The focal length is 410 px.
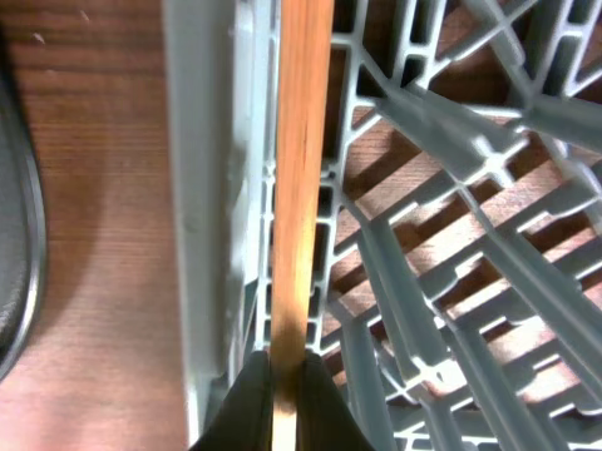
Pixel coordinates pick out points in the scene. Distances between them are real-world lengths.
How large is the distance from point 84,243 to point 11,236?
3.3 centimetres

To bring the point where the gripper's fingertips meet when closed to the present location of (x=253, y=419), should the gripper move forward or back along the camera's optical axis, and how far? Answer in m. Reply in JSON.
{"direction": "back", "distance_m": 0.031}

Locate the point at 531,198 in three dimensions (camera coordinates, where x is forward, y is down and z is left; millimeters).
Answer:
(184, -12, -101)

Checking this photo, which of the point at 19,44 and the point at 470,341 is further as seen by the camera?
the point at 470,341

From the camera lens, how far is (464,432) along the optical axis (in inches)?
9.07

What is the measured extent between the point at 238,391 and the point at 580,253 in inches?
7.06

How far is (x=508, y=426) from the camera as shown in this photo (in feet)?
0.489

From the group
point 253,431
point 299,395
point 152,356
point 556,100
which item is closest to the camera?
point 253,431

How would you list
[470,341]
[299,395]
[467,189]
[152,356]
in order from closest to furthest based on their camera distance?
[299,395] → [467,189] → [470,341] → [152,356]

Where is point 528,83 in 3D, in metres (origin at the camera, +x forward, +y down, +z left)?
(0.148, -0.050, -0.080)

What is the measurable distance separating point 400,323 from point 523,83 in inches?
3.92

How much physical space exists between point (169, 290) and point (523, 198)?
171 mm

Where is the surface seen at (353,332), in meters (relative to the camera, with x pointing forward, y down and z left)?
(0.186, 0.048, -0.023)

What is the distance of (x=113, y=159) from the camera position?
173 millimetres

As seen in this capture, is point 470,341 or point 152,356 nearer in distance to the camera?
point 470,341

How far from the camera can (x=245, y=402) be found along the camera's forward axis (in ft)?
0.224

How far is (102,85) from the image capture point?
0.523 ft

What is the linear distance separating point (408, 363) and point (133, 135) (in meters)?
0.138

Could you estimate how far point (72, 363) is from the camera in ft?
0.736

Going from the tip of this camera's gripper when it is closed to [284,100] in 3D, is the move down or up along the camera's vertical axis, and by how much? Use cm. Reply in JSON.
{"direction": "up", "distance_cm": 5.5}

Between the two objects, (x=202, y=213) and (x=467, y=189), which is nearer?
(x=202, y=213)

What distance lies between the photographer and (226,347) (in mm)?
91

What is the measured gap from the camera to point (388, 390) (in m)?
0.201

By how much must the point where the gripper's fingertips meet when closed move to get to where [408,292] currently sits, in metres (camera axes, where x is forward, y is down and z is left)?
(0.029, -0.015, -0.038)

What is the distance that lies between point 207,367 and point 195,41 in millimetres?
67

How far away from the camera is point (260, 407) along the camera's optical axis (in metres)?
0.068

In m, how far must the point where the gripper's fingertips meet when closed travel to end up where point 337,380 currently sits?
0.132
